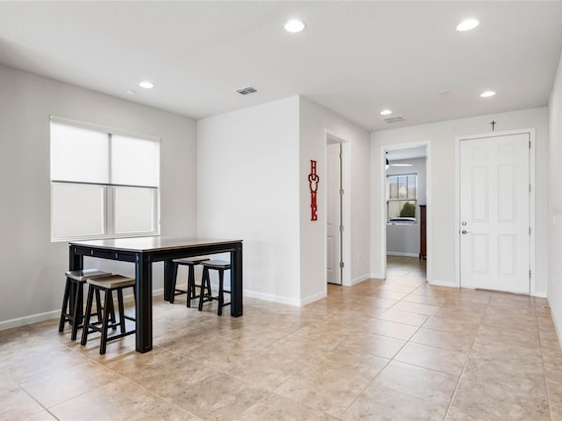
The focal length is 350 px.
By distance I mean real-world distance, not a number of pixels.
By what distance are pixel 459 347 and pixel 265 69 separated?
3211 mm

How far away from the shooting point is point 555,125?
3.78m

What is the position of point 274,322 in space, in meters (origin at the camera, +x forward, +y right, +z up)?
(3.69, -0.07, -1.20)

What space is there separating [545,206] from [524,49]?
2647 millimetres

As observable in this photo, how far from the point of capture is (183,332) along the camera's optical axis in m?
3.38

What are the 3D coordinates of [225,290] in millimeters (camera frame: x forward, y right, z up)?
(5123, -831, -1180)

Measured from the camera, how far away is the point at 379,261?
20.7 ft

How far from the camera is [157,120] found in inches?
197

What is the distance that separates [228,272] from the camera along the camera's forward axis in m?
5.38

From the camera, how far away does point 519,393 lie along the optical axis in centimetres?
228

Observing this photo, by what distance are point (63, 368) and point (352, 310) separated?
296cm

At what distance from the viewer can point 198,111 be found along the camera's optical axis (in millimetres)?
5080

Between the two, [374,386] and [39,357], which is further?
[39,357]

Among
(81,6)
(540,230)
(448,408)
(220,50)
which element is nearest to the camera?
(448,408)

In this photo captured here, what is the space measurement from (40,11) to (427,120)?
5131 millimetres

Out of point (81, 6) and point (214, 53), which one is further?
point (214, 53)

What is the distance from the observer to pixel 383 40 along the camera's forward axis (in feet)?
9.85

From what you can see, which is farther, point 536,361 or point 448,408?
point 536,361

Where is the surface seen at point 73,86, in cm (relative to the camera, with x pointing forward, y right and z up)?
(402, -245, 146)

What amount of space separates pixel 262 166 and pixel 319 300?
77.4 inches

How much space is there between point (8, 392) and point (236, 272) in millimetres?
2153

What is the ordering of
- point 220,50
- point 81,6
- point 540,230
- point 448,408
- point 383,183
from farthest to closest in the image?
point 383,183 > point 540,230 > point 220,50 > point 81,6 > point 448,408

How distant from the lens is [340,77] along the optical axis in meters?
3.84
